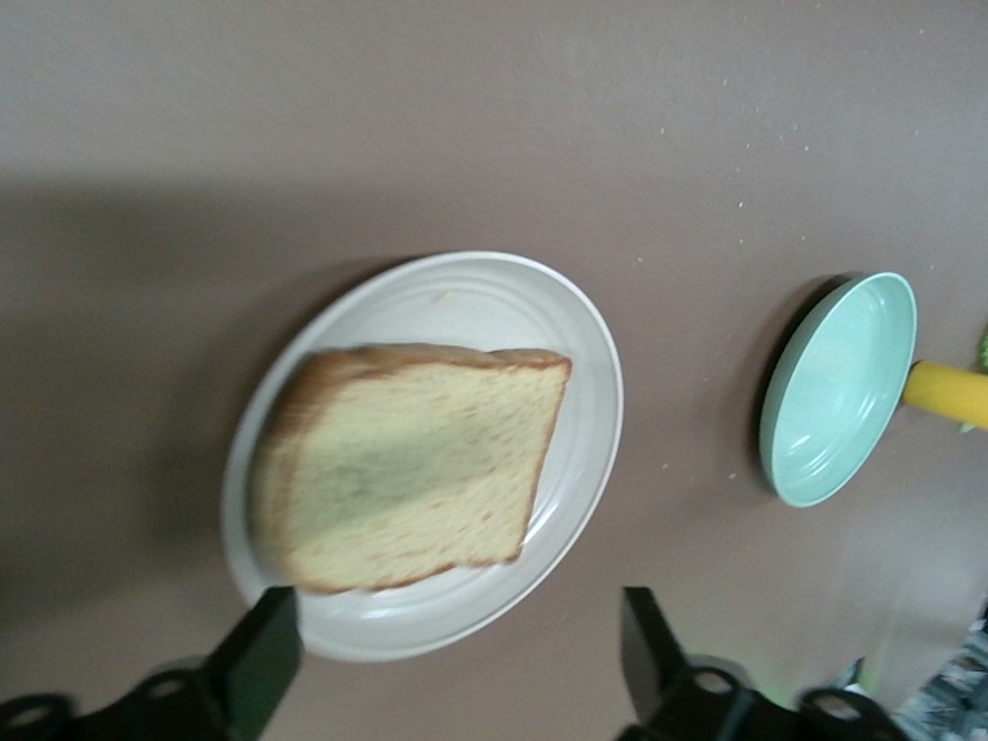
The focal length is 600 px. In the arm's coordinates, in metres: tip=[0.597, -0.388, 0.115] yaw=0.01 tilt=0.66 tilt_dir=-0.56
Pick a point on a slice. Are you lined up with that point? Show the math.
Slice: at (409, 462)
Going straight down, the gripper lands at: (336, 450)
Offset right in the image ≈ 0.031 m
Offset up in the image ≈ -0.017 m
Image right, in the arm's axes = (cos(yaw), sin(yaw)) = (cos(0.01), sin(0.01)) = (1.000, 0.010)
Image up, in the arm's axes = (-sin(yaw), cos(yaw)) = (-0.010, 1.000)
Move = offset right · image right + offset up · image up = 0.031 · (1.000, 0.010) + (-0.017) · (-0.010, 1.000) = (0.031, -0.017) m
Goal = tip + move = (0.597, -0.388) + (0.031, -0.017) = (0.628, -0.405) m
Length of the move = √(0.031² + (-0.017)²) = 0.035 m
Lined up (within 0.02 m)? 0.035 ≥ 0.02, so no
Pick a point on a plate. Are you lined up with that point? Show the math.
Plate: at (593, 372)
Going straight down, the gripper lands at: (336, 450)
Offset right in the image ≈ 0.145 m
Offset up in the image ≈ -0.007 m, after correcting for the viewing angle (in raw pixels, the point is above the landing spot)
Image right, in the arm's axes = (cos(yaw), sin(yaw)) = (cos(0.01), sin(0.01)) = (1.000, 0.010)
Image up, in the arm's axes = (-sin(yaw), cos(yaw)) = (-0.010, 1.000)
Move = offset right · image right + offset up · image up = 0.145 · (1.000, 0.010) + (-0.007) · (-0.010, 1.000) = (0.145, -0.006) m
Goal = tip + move = (0.597, -0.388) + (0.145, -0.006) = (0.742, -0.394) m
Length of the move = √(0.145² + (-0.006)²) = 0.145 m
Lined up (within 0.02 m)? 0.145 ≥ 0.02, so no
